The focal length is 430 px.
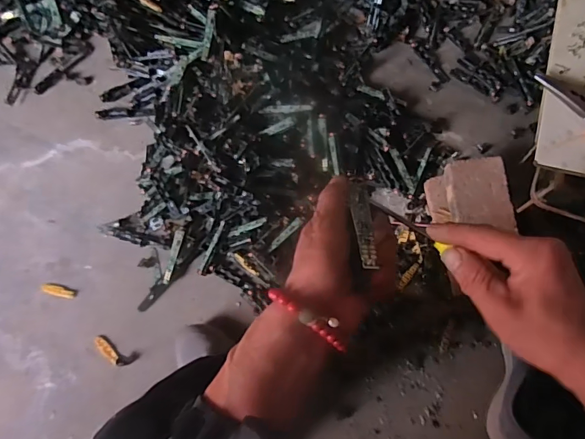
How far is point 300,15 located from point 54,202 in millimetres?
590

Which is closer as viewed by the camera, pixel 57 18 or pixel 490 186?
pixel 490 186

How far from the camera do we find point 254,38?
86.3cm

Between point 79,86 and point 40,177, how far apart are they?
0.190 m

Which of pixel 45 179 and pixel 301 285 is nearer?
pixel 301 285

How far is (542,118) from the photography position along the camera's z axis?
349 millimetres

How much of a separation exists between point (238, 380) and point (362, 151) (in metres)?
0.600

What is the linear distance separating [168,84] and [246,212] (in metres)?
0.296

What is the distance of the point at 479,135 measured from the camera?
823mm

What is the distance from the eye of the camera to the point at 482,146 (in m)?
0.785

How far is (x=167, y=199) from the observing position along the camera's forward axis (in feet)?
2.727

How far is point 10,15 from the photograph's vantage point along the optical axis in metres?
0.957

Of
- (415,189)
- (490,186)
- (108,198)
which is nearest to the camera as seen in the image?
(490,186)

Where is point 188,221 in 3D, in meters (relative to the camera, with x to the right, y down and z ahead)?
(-0.173, 0.005, 0.811)

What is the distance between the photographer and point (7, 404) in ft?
2.771

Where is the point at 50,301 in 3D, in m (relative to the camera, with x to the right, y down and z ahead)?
(-0.418, 0.149, 0.863)

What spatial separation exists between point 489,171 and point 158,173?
0.582 m

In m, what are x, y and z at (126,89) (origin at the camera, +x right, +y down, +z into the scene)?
(-0.308, -0.249, 0.925)

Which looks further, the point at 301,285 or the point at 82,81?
the point at 82,81

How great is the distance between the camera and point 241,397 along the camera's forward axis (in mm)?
271

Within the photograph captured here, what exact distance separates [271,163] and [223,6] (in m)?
0.330

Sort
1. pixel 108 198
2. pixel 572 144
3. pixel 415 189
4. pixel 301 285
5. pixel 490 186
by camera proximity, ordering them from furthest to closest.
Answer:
pixel 108 198 > pixel 415 189 > pixel 490 186 > pixel 572 144 > pixel 301 285

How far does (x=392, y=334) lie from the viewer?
742 millimetres
